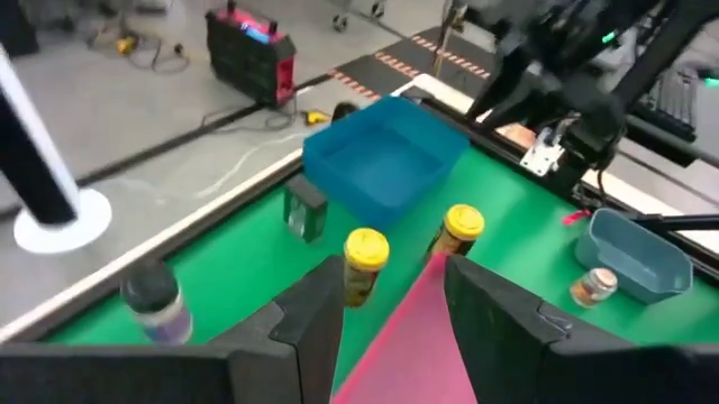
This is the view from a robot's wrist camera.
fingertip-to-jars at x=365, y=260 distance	29cm
